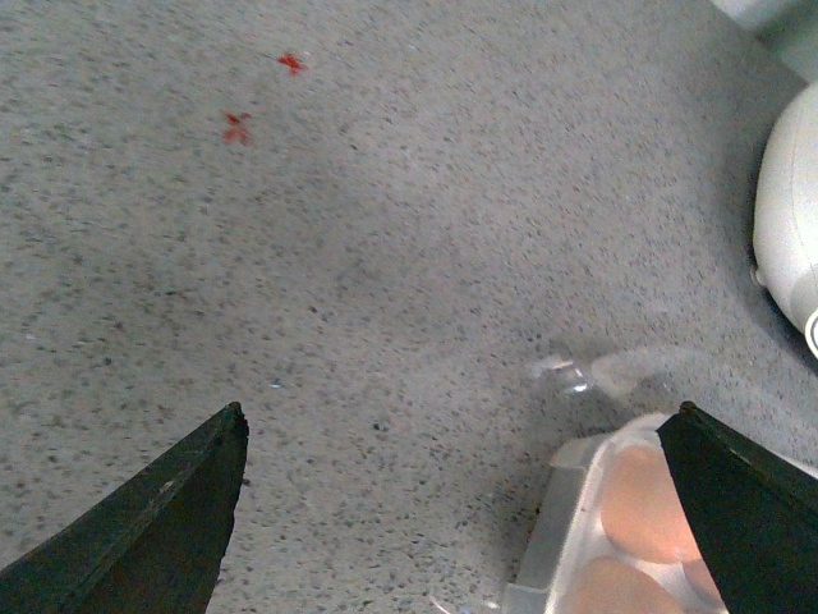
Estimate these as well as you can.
- How much further along its pointing direction must the tool tip go to reach the level of the egg near 609,587 in cm? Tell me briefly.
- Approximately 2.3 centimetres.
- What planar nudge makes the fingers point straight at the egg near 609,587 in cm? Tell me briefly.
- The move is 5.8 centimetres to the right and 9.4 centimetres down.
